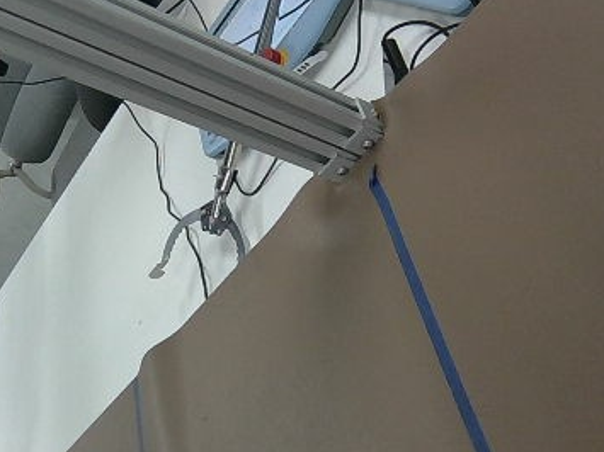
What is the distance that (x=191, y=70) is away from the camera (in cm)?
53.8

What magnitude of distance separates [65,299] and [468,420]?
1051 millimetres

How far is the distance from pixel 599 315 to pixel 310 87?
0.261 meters

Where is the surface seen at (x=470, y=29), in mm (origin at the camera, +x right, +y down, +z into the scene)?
(122, -144, 583)

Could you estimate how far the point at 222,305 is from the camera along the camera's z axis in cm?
76.1

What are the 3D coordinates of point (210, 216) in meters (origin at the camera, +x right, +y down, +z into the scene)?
(-0.113, -0.012, 0.958)

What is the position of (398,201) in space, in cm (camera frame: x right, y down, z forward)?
(7.2, -1.9, 59.6)

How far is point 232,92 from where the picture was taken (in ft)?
1.835

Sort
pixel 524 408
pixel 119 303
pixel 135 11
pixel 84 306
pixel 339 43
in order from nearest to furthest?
pixel 524 408
pixel 135 11
pixel 339 43
pixel 119 303
pixel 84 306

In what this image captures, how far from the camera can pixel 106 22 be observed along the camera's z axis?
49.5 cm

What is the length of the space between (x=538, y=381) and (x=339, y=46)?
1.750 ft

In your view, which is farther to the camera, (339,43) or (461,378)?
(339,43)

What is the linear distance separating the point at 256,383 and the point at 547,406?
11.37 inches

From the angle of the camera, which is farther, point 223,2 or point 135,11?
point 223,2

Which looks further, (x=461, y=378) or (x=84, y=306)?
(x=84, y=306)

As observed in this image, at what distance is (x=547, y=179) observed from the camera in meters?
0.496

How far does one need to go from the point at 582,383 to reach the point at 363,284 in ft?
0.651

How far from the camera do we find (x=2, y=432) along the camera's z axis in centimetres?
148.9

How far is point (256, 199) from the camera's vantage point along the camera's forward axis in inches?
37.87

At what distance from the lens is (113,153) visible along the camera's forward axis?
139.6 cm

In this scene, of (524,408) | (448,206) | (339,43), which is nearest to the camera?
(524,408)

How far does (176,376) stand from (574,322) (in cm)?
45.0

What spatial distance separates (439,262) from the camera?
548mm
